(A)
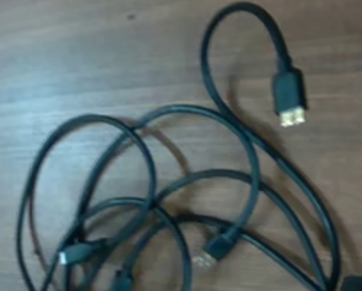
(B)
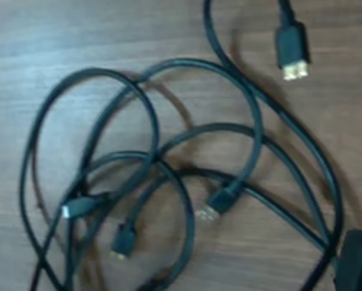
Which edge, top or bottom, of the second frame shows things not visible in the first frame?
Bottom
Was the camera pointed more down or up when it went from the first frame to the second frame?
Down
